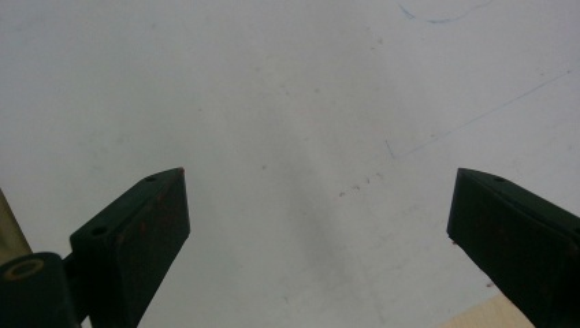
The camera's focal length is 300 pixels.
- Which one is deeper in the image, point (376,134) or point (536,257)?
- Point (376,134)
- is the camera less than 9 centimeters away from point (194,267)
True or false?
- False
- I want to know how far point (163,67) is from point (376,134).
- ~15.5 centimeters
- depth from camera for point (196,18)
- ~20.4 centimeters
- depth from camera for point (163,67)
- ~20.3 centimeters
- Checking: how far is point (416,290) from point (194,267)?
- ~15.7 centimeters
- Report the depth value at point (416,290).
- ~21.1 centimeters
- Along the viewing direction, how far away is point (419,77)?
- ~21.1 centimeters
